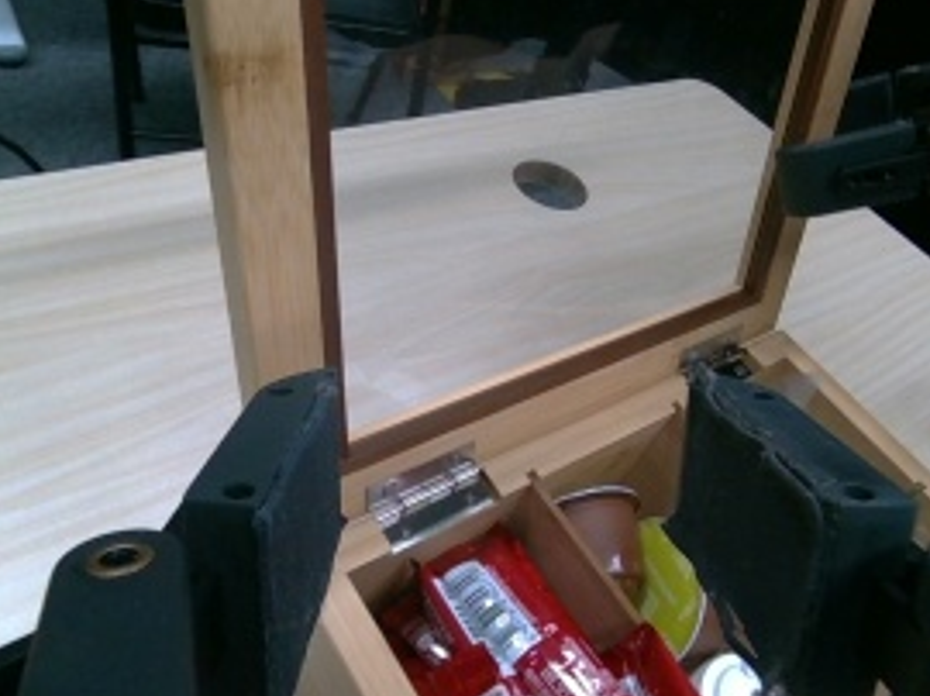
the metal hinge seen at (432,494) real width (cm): 1.8
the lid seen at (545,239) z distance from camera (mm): 219
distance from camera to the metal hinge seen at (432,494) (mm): 220
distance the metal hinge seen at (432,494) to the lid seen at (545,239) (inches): 3.2
